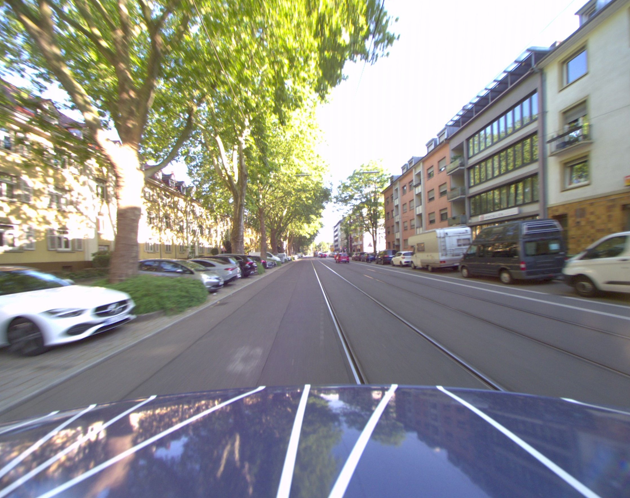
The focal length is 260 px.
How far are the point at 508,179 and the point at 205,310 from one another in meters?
23.6

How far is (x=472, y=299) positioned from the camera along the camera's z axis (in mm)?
8165

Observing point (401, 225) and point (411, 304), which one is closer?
point (411, 304)

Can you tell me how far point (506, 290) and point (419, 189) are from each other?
93.4ft

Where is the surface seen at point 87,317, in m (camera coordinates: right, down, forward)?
(-4.01, 1.20, 4.36)

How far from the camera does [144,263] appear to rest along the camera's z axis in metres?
10.3

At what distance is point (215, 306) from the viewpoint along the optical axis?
883cm

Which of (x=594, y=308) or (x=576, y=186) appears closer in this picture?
(x=594, y=308)

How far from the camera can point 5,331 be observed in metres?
3.97

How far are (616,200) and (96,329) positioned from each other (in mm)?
21684

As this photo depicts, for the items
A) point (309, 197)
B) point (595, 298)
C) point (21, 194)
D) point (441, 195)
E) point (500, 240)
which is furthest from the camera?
point (309, 197)

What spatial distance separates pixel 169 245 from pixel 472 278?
107ft

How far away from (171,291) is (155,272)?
4.71 meters

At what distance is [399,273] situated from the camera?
57.4ft

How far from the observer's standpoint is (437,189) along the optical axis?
103ft

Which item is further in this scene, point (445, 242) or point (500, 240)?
point (445, 242)

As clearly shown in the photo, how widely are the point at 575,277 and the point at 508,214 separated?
14058 mm

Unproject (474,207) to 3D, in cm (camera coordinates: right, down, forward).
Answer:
(1537, -397, 2540)

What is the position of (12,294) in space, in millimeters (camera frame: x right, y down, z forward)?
(-6556, 976, 5351)

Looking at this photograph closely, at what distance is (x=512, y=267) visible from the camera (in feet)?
36.2

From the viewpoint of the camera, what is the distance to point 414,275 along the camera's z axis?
16.3 metres

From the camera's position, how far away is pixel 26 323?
3.90 m

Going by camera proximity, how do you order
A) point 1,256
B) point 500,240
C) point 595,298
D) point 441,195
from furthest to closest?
point 441,195, point 1,256, point 500,240, point 595,298
